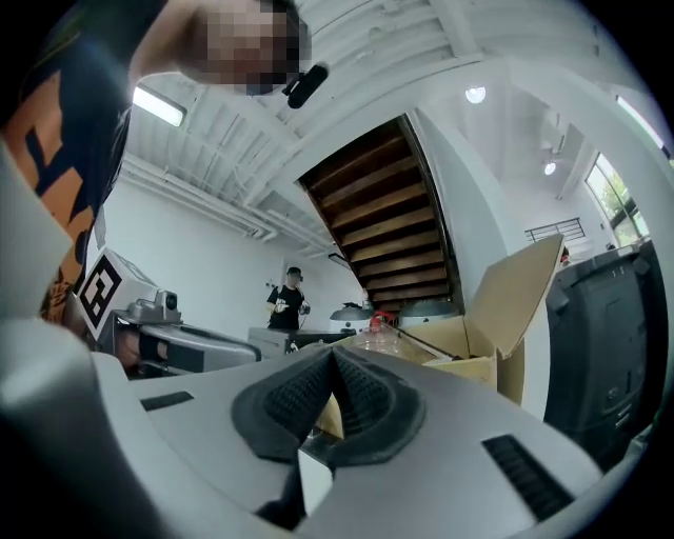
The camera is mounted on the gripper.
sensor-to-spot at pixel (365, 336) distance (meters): 0.76
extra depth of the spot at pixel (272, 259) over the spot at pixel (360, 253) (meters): 0.60
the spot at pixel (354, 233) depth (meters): 2.09
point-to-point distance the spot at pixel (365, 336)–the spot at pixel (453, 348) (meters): 0.44
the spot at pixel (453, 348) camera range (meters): 0.62
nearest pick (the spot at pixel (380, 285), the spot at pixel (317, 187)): spot at pixel (317, 187)
